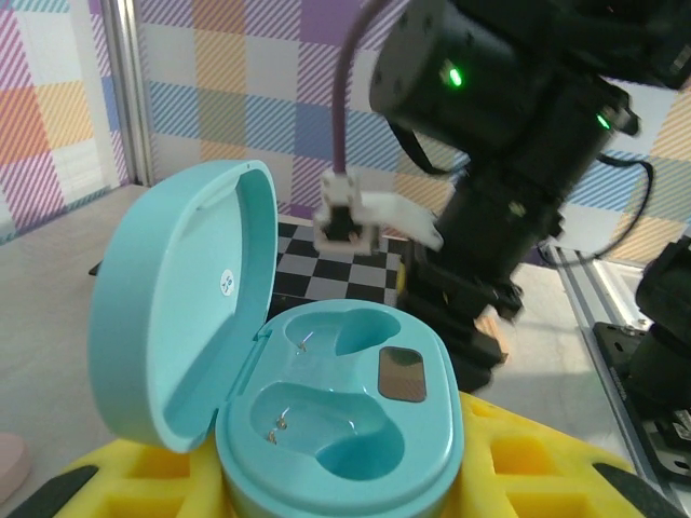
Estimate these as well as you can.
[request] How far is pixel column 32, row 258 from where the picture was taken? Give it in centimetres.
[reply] 50.8 centimetres
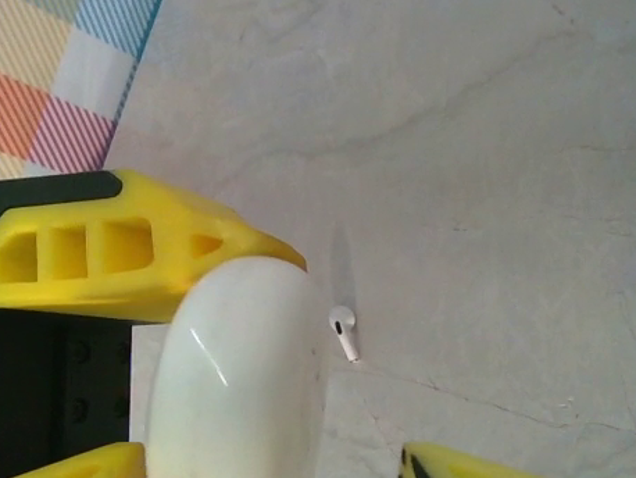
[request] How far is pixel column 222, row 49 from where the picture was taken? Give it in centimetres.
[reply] 51.6 centimetres
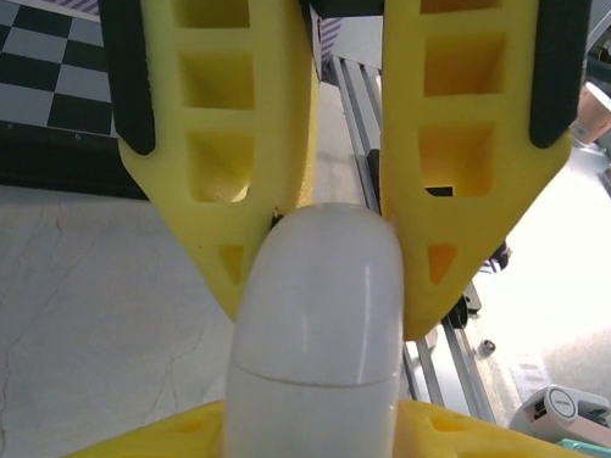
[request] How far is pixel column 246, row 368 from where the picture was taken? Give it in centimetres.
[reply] 6.4 centimetres
